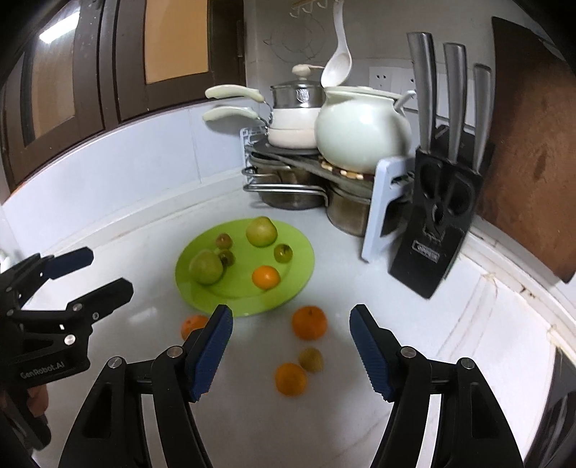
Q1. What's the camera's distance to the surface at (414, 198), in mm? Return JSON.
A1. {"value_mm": 250}

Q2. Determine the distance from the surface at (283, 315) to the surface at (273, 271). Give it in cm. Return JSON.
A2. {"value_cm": 5.9}

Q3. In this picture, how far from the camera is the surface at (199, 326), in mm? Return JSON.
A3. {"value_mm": 222}

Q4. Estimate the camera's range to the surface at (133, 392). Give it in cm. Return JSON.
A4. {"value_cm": 5.4}

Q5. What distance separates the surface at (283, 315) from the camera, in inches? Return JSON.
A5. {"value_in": 10.9}

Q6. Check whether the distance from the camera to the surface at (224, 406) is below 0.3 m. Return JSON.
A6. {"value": true}

